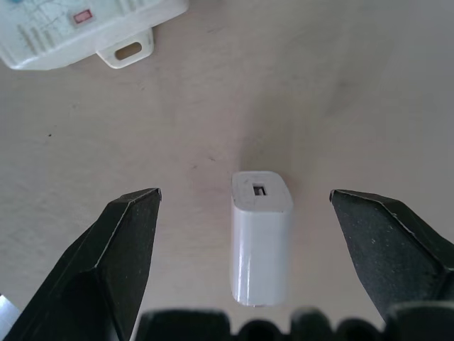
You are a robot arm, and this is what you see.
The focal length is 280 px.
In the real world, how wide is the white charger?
Roughly 0.022 m.

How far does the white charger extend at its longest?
I make the white charger about 0.056 m.

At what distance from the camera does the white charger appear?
About 0.104 m from the camera.

